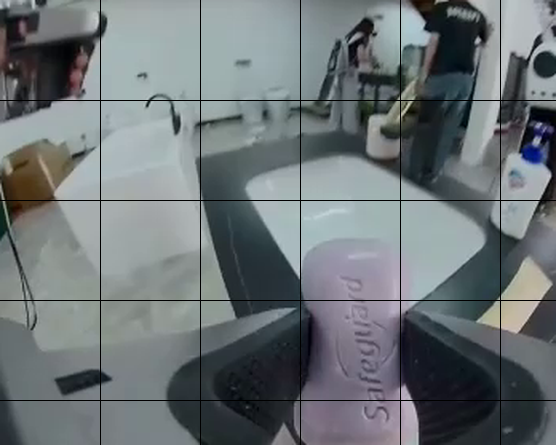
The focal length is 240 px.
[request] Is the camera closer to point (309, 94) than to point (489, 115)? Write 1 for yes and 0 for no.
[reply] 0
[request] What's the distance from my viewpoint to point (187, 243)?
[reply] Approximately 5.1 feet.
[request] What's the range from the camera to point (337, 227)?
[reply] Approximately 1.2 feet.
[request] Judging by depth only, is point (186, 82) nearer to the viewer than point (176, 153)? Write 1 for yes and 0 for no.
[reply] 0
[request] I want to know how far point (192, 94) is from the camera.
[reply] Approximately 13.8 feet.
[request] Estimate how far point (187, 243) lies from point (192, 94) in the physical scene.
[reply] Approximately 12.2 feet.
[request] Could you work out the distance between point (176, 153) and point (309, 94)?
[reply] Approximately 13.8 feet.
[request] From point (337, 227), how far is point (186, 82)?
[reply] Approximately 15.7 feet.
